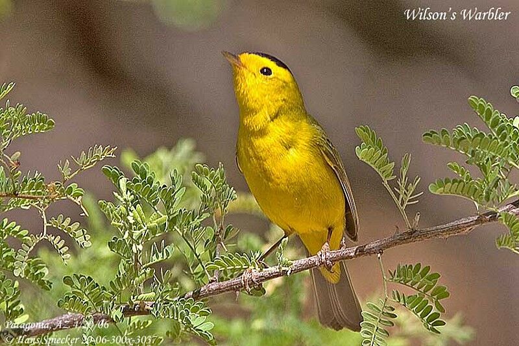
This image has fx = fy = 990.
What's the 3D distance the yellow bird at pixel (296, 174) to the point at (150, 195)?
A) 42 millimetres B) 82 millimetres
B

camera distance: the yellow bird at pixel (296, 174) less than the point at (17, 122)?
A) No B) Yes
A

Does the point at (498, 203) appear deeper in the image than the point at (252, 176)?
A) Yes B) No
B

Camera-to-point at (150, 195) range?
A) 153 millimetres B) 521 millimetres C) 282 millimetres D) 83 millimetres
C

Distance, the point at (252, 176) to the point at (498, 203)?
A) 184 millimetres B) 72 millimetres C) 115 millimetres D) 45 millimetres
C

